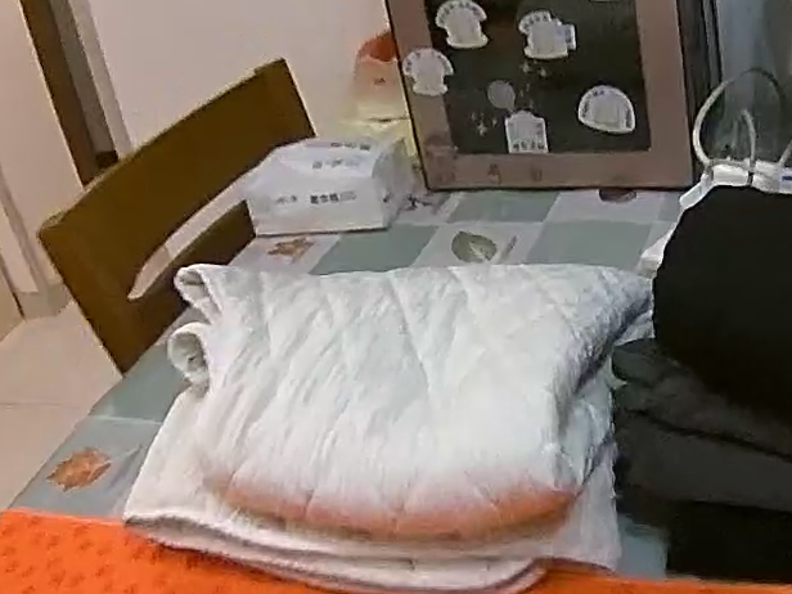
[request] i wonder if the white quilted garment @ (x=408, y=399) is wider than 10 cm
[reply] Yes
